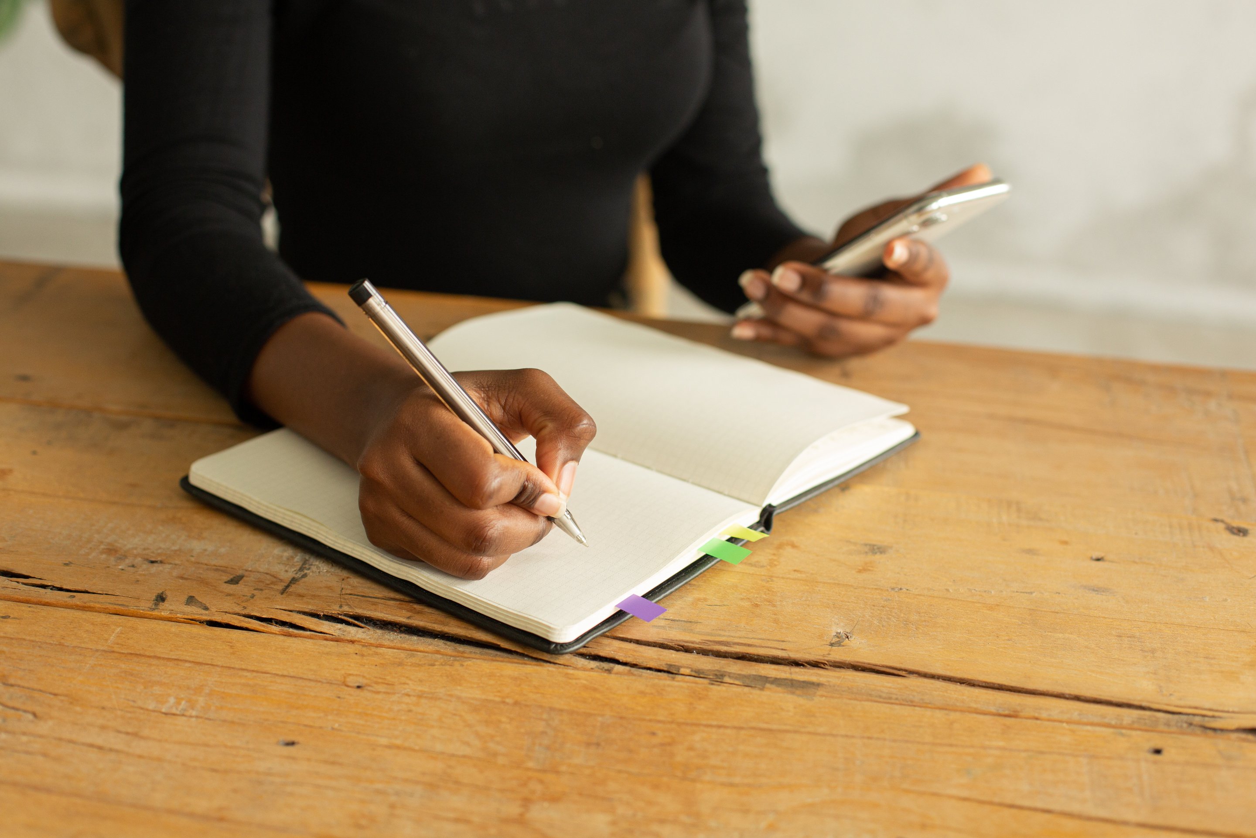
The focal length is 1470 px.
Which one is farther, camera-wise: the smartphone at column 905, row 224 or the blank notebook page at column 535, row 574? The smartphone.
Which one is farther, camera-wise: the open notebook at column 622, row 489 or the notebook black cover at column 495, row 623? The open notebook.
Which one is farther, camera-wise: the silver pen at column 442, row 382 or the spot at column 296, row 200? The spot at column 296, row 200.
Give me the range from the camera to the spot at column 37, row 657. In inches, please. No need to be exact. 21 in.
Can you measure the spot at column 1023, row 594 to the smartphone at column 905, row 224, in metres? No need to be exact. 0.23 m.
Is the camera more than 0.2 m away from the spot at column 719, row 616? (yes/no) Yes.
